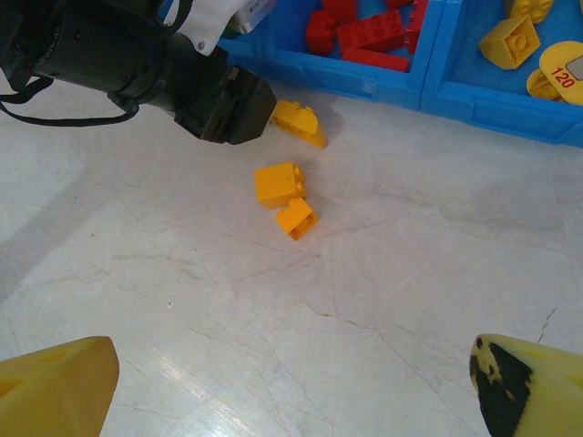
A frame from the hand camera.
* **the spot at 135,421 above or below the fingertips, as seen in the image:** below
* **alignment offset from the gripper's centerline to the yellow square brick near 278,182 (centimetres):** left 1.1, down 4.4
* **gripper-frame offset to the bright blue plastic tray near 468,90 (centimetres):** right 14.2, up 4.0, forward 23.2
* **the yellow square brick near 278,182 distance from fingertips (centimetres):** 25.1
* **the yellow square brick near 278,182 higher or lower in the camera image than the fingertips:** higher
